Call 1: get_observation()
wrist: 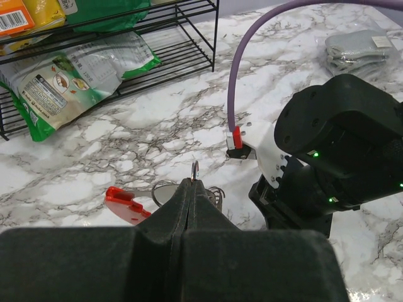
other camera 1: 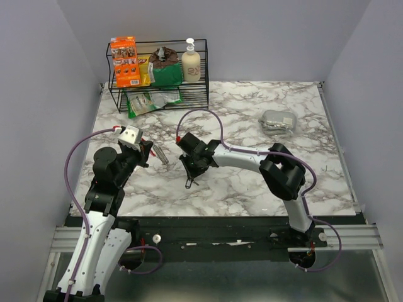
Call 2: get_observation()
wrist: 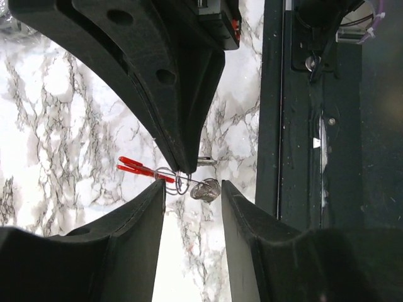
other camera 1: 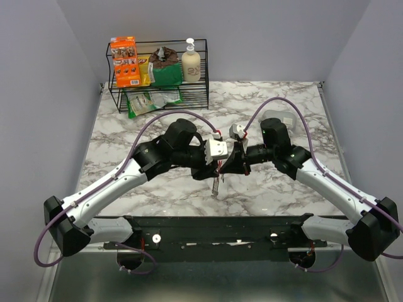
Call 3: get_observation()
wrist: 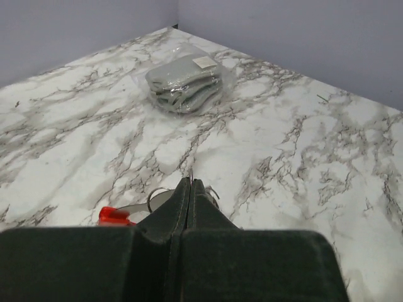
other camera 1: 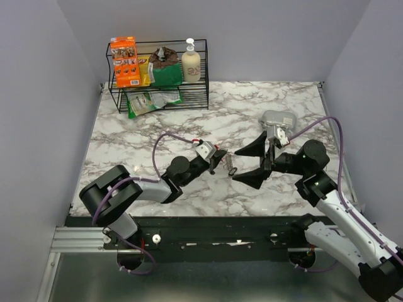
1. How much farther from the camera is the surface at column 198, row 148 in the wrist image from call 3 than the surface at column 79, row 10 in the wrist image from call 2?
12.5 inches.
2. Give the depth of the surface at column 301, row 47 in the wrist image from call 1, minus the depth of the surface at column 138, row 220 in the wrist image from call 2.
20.7 inches.
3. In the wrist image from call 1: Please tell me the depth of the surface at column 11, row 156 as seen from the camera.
16.6 inches.
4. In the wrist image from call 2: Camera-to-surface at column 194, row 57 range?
5.3 inches.
